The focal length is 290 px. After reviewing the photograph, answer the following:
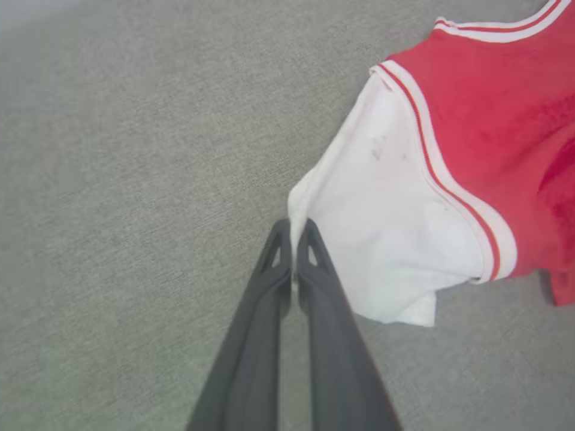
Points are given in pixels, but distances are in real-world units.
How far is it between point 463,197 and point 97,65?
26.4 cm

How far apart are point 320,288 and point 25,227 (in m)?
0.192

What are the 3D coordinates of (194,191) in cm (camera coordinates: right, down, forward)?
(-5.5, -1.5, 18.0)

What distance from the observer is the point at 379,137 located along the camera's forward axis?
18.0cm

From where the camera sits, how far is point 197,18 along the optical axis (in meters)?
0.223

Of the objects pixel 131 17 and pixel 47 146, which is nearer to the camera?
pixel 47 146

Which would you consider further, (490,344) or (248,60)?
(248,60)

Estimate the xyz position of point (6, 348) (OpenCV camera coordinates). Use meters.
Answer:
(-0.150, 0.071, 0.159)

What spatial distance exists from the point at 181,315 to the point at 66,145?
134 mm

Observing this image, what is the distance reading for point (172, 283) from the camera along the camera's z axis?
0.166 m

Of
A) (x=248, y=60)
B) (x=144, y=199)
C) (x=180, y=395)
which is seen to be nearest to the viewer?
(x=180, y=395)

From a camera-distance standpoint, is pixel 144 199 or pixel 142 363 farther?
pixel 144 199

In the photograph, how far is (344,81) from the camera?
0.201 metres

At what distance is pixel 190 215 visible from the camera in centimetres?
17.6

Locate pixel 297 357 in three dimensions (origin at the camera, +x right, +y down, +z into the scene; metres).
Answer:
(0.006, 0.075, 0.157)

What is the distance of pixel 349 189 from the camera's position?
6.68 inches

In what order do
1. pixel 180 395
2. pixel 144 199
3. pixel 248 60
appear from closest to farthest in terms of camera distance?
pixel 180 395
pixel 144 199
pixel 248 60

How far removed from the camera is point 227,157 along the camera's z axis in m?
0.185

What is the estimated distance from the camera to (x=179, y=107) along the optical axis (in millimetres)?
197

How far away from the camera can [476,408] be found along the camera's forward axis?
6.10 inches

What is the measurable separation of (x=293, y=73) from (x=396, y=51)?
0.265 feet

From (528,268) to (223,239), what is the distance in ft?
0.590

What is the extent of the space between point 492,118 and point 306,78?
0.429ft
